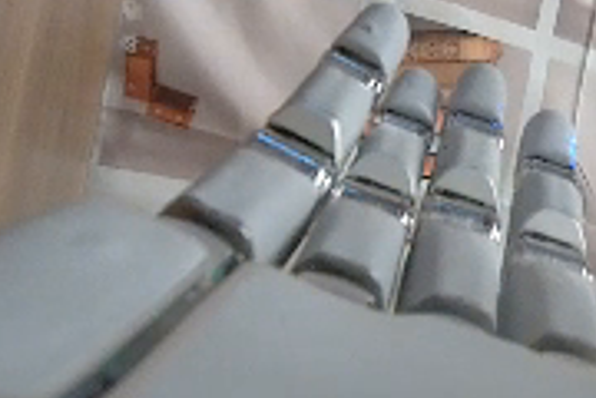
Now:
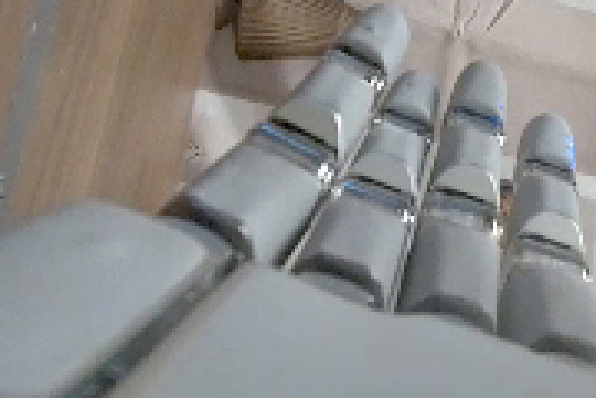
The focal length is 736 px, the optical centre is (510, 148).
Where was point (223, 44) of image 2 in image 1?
out of view
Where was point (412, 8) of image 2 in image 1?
out of view
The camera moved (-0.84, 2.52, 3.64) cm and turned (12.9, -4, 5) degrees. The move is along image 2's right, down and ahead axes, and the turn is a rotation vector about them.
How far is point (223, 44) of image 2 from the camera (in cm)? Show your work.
Match in image 1: out of view, so can't triangulate
Estimated depth ≈ 57.6 cm
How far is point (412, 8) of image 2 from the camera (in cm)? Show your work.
Match in image 1: out of view, so can't triangulate
Estimated depth ≈ 60.9 cm
